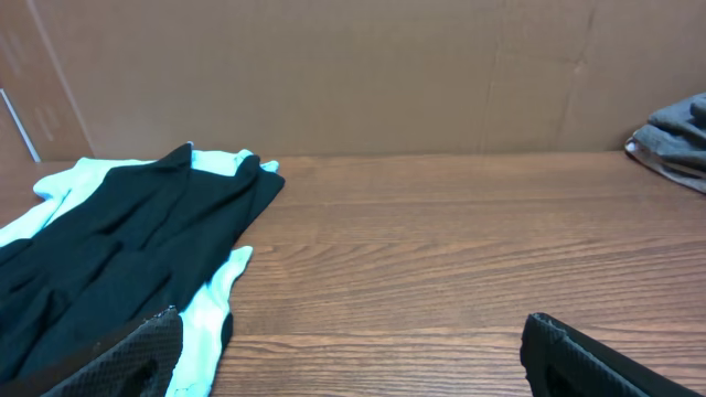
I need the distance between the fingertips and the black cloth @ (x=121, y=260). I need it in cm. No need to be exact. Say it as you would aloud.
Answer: Thirty-one centimetres.
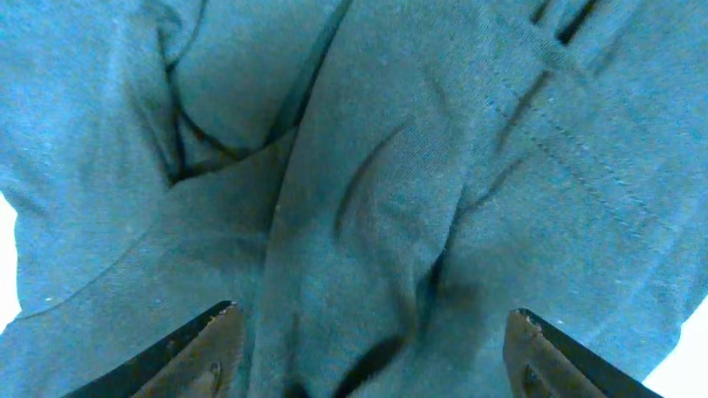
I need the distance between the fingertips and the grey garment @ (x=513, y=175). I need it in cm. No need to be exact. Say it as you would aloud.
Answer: Six centimetres.
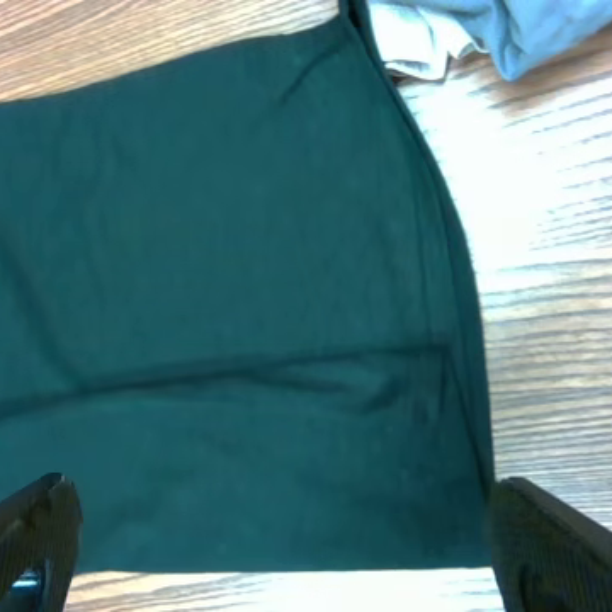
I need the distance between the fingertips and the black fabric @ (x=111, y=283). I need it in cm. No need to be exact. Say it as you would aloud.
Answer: Thirty centimetres.
